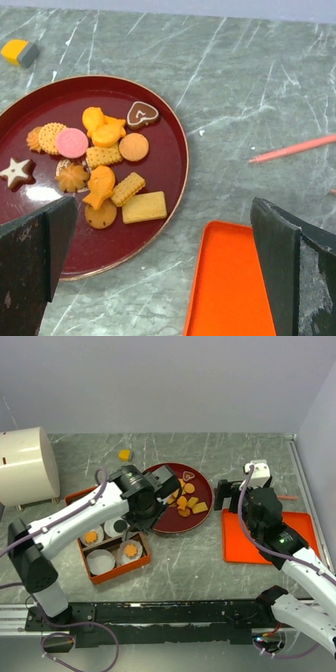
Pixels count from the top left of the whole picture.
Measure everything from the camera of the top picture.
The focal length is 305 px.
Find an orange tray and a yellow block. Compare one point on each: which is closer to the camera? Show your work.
Orange tray: at (230, 280), depth ≈ 35.1 cm
Yellow block: at (16, 50), depth ≈ 51.2 cm
Depths: 35.1 < 51.2
Closer: orange tray
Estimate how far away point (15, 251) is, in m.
0.093
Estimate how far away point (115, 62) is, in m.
0.516
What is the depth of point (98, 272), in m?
0.341
